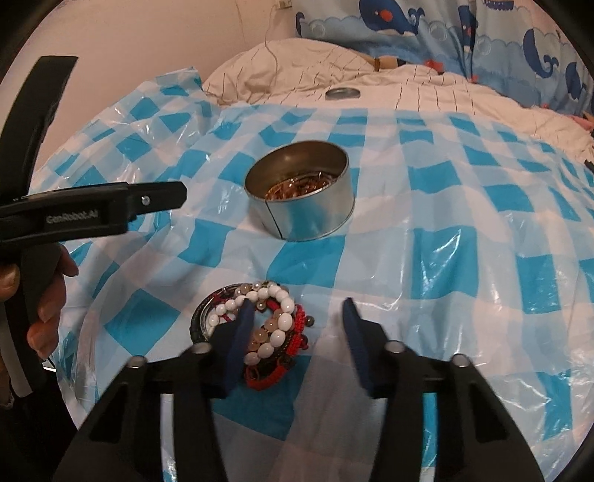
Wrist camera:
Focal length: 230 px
[INFO] farther object (the blue-checked plastic sheet at <464, 246> | the round tin at <310, 216>): the round tin
[INFO] the round tin at <310, 216> width across: 3.3 inches
